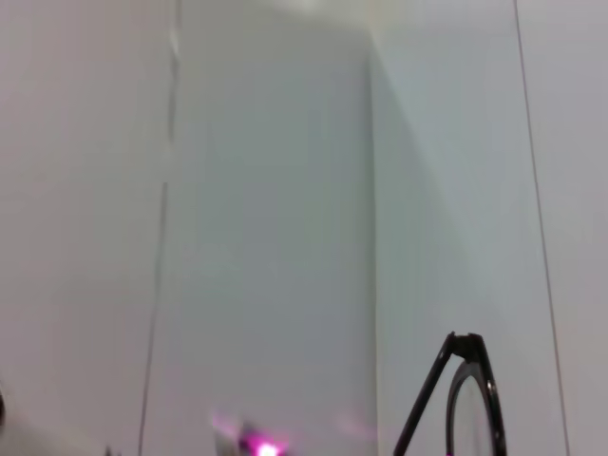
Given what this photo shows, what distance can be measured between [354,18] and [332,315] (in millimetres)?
552

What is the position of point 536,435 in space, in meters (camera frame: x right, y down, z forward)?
(0.244, 0.223, 0.628)

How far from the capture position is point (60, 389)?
78.5 centimetres

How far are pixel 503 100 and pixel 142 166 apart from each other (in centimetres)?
52.5

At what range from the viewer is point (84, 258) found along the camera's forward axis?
826mm

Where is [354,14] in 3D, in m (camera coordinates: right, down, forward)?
(0.083, -0.400, 1.078)

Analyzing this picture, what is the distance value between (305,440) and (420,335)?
24.4 centimetres

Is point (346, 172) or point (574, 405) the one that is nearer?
point (574, 405)

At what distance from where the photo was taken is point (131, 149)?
2.881ft

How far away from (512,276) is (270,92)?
0.517 metres

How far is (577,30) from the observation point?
2.142 ft

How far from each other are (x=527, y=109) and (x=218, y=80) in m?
0.494

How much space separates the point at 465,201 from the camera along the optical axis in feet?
2.571

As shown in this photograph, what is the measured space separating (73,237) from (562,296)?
64.3 centimetres

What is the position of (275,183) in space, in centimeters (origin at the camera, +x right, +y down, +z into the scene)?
(-5.7, -7.6, 95.6)

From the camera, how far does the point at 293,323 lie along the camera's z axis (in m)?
0.922

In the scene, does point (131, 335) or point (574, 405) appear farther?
point (131, 335)

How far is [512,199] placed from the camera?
27.66 inches

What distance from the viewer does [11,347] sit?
0.774 metres

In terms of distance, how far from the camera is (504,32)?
2.499ft

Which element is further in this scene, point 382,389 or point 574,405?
point 382,389
